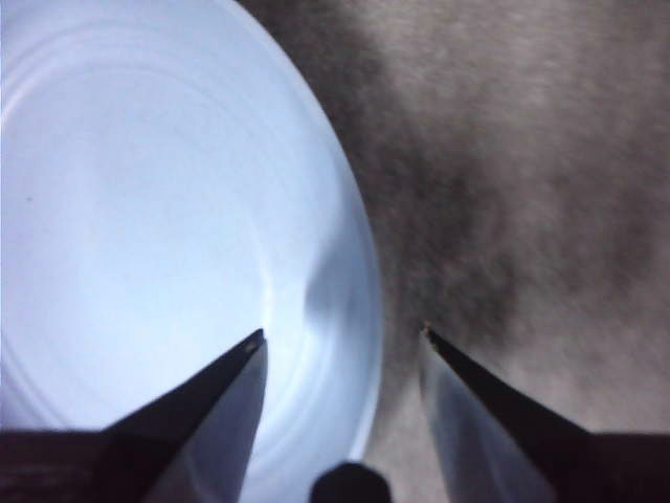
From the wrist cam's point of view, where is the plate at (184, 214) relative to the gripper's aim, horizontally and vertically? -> 2.0 in to the left, then 1.2 in up.
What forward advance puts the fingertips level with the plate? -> 1.5 in.
